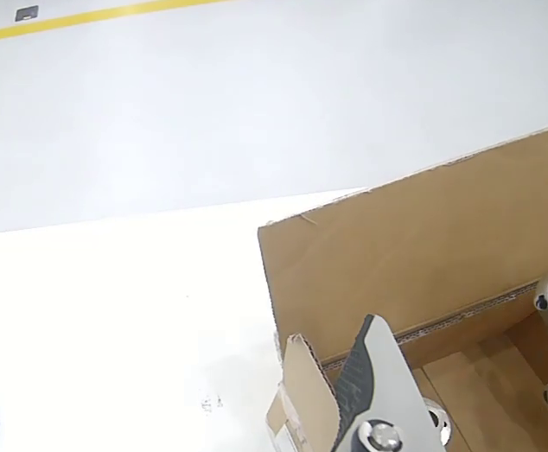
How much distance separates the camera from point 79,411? Somewhere near 40.8 centimeters.
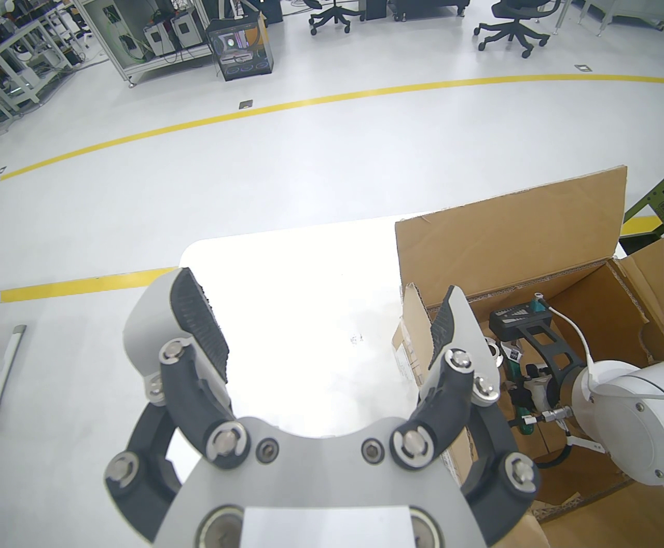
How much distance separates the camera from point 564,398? Somewhere near 24.6 centimeters.
